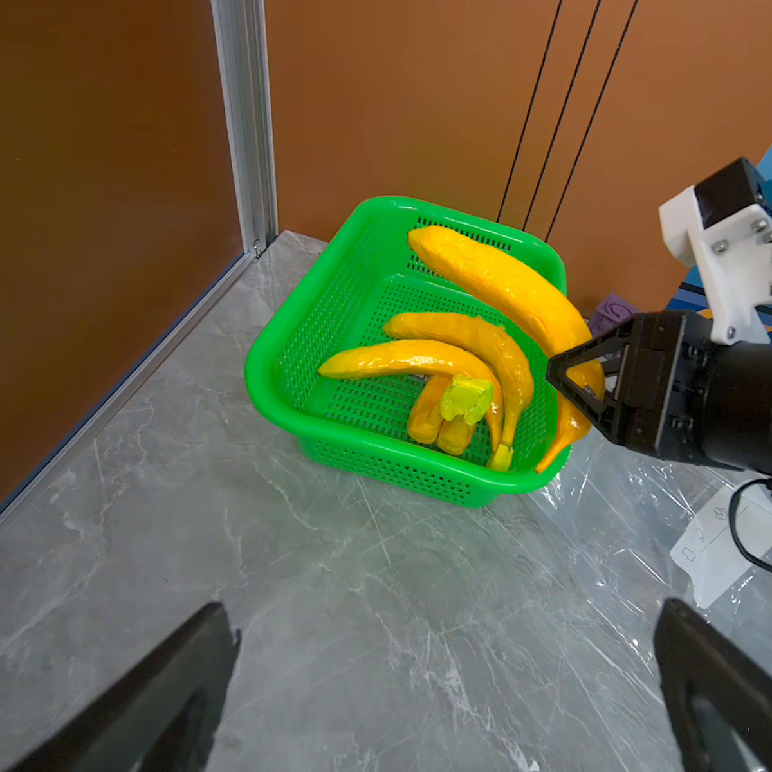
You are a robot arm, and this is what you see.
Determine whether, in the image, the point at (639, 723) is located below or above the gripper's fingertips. below
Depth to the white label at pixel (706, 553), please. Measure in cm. about 38.5 centimeters
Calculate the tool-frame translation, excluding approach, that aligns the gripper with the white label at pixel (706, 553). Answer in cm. 23.1 centimeters right and 21.6 centimeters down
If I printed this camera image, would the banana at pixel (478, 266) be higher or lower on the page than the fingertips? higher
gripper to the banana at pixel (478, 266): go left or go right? right
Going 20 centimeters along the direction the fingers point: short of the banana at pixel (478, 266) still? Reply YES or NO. YES
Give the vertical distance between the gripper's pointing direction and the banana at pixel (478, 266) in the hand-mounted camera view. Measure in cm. 1.8 centimeters up
